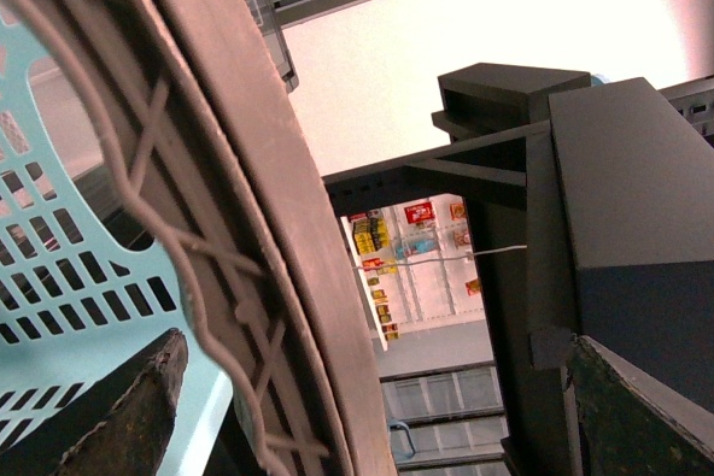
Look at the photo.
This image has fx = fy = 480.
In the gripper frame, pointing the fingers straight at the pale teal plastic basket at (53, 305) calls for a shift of 17.7 cm to the left and 10.4 cm down.
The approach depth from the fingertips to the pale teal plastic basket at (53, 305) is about 15.4 cm.
